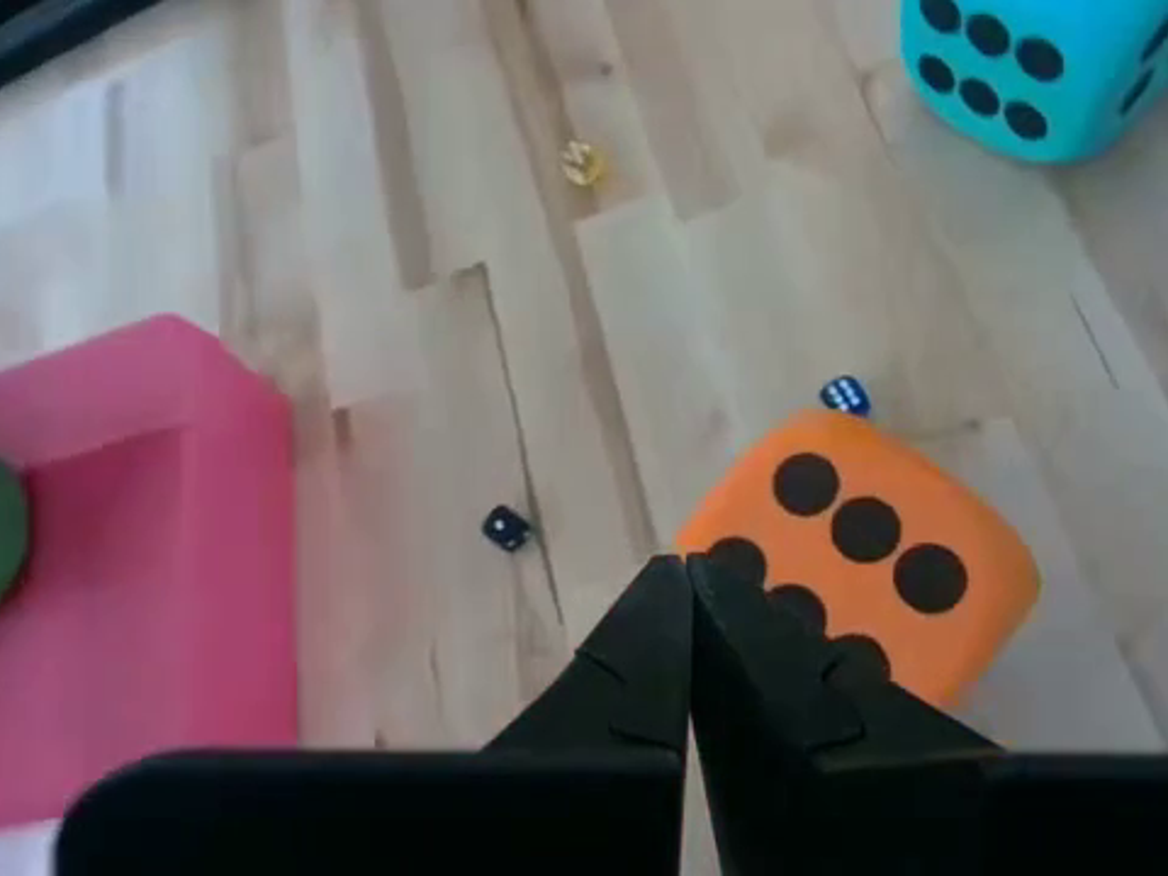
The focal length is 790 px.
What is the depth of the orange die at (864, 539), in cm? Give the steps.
Actual size ~ 7.8 cm
Endpoints: (736, 462), (1012, 630)
Apparent size = sqrt((1012 - 736)**2 + (630 - 462)**2) = 323 px
Depth = focal length * actual size / apparent size = 790 * 7.8 / 323 = 19.1 cm
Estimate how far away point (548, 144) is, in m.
0.367
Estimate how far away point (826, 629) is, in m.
0.194
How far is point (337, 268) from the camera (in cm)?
38.4
